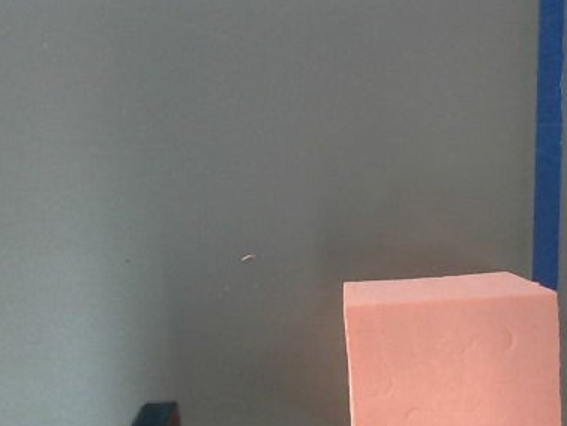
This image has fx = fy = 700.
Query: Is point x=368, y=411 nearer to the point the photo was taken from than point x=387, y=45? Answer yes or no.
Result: Yes.
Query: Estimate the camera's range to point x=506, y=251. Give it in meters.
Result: ~0.256 m.
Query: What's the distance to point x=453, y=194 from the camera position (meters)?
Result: ~0.256 m.
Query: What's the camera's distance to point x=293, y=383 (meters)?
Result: ~0.262 m.
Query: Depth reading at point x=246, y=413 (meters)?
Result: ~0.263 m.
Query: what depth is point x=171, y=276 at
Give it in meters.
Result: ~0.263 m.
